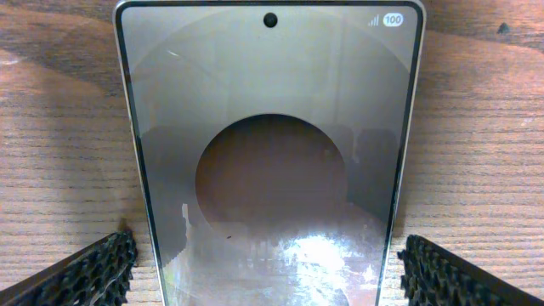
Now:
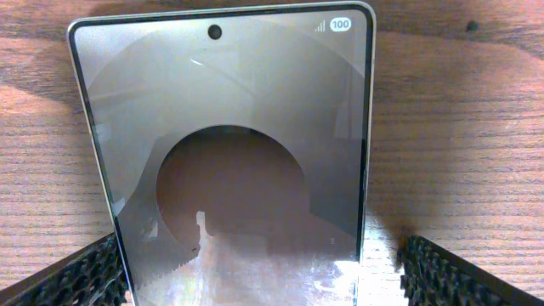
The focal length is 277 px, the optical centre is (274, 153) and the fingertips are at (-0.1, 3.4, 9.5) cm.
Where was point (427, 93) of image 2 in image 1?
[456, 90]
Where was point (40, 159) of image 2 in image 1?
[65, 143]
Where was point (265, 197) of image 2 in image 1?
[306, 184]
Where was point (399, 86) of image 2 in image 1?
[431, 82]
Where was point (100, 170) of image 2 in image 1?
[137, 153]
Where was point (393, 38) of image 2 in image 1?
[431, 36]
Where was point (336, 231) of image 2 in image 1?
[369, 218]
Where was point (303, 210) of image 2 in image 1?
[340, 198]
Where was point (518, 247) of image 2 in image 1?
[519, 234]
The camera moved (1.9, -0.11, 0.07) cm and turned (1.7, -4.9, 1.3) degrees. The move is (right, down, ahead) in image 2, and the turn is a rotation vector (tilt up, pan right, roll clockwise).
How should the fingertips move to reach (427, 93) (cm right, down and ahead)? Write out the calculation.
Same point in image 1: (456, 90)
Lens distortion: small
With the camera's turn undone = (456, 90) rotated by (-1.7, 4.9, -1.3) degrees = (489, 90)
Shift in x = 489 - 427 = 62 px
Pixels from centre = 489 - 274 = 215 px
Depth = (focal length * move right - pixels from centre * move ahead) / shift = (277 * 1.9 - 215 * 0.07) / 62 = (526.3 - 15.05) / 62 = 511.25 / 62 = 8.2 cm
Right of the camera = (x - centre x) * depth / focal length = (427 - 274) * 8.2 / 277 = 4.5 cm
Down from the camera = (y - centre y) * depth / focal length = (93 - 153) * 8.2 / 277 = -1.8 cm
From the fingertips = (right, down, depth) - fingertips = (4.5, -1.8, 8.2) - (-0.1, 3.4, 9.5) = (4.6, -5.2, -1.3) cm
Is that point where the fingertips would close? no
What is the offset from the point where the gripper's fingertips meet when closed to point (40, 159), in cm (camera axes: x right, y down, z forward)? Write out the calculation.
Same point in image 1: (65, 143)
Lens distortion: small
With the camera's turn undone = (65, 143) rotated by (-1.7, 4.9, -1.3) degrees = (100, 156)
Shift in x = 100 - 40 = 60 px
Pixels from centre = 100 - 274 = -174 px
Depth = (focal length * move right - pixels from centre * move ahead) / shift = (277 * 1.9 - (-174) * 0.07) / 60 = (526.3 - (-12.18)) / 60 = 538.48 / 60 = 9.0 cm
Right of the camera = (x - centre x) * depth / focal length = (40 - 274) * 9.0 / 277 = -7.6 cm
Down from the camera = (y - centre y) * depth / focal length = (159 - 153) * 9.0 / 277 = 0.2 cm
From the fingertips = (right, down, depth) - fingertips = (-7.6, 0.2, 9.0) - (-0.1, 3.4, 9.5) = (-7.5, -3.2, -0.5) cm
Is that point where the fingertips would close? no
